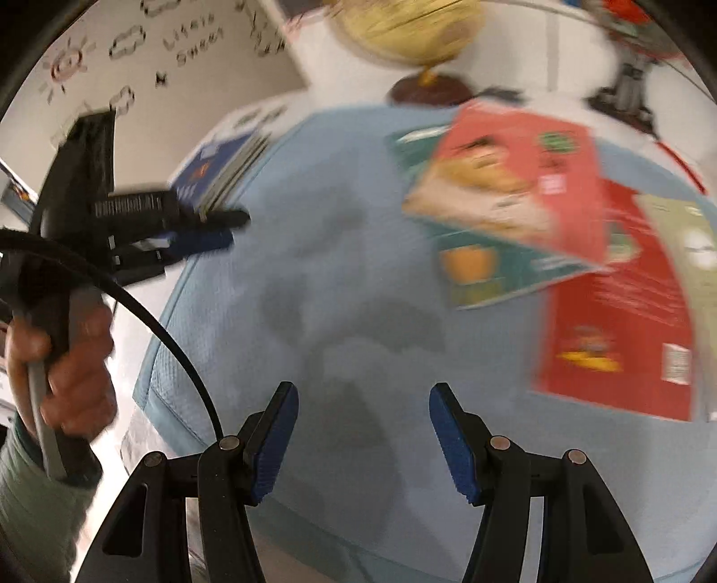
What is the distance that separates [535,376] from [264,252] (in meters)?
0.254

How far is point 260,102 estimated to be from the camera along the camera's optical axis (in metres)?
0.538

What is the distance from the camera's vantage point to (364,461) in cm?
16.0

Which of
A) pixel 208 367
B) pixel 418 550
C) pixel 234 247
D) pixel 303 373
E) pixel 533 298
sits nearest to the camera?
pixel 418 550

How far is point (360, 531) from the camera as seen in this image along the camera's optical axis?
0.142 metres

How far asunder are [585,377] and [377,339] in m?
0.148

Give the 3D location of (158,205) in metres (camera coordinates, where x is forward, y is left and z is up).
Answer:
(0.103, 0.102, 0.057)

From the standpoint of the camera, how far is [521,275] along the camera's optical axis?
17.1cm

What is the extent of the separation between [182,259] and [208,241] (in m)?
0.028

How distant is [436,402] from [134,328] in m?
0.413

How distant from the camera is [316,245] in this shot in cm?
23.8

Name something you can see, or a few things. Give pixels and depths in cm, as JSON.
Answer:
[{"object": "light blue mat", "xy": [341, 278], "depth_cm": 21.6}]

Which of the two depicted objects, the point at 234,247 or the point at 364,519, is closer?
the point at 364,519

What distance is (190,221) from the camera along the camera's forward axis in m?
0.139

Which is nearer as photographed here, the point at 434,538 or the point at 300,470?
the point at 434,538

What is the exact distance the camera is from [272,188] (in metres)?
0.299

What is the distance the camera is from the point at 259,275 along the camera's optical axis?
246 millimetres

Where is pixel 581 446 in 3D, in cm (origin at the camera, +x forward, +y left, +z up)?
(11.9, -14.0, -8.1)
